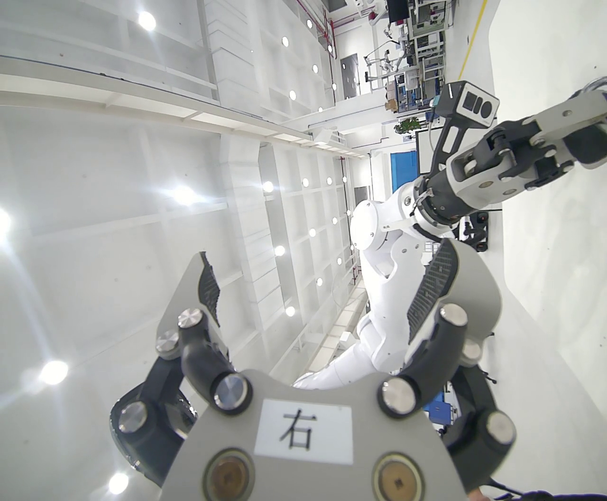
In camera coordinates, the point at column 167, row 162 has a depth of 3.13m.
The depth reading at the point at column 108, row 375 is 2.49m.
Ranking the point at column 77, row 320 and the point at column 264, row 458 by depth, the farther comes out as the point at column 77, row 320.
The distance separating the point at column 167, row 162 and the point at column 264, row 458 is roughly 3.86m.
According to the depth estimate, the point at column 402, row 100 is 5.43m from the camera.
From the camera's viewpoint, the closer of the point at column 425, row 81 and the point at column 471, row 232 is the point at column 471, row 232.
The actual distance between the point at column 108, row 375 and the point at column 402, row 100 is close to 7.45m.
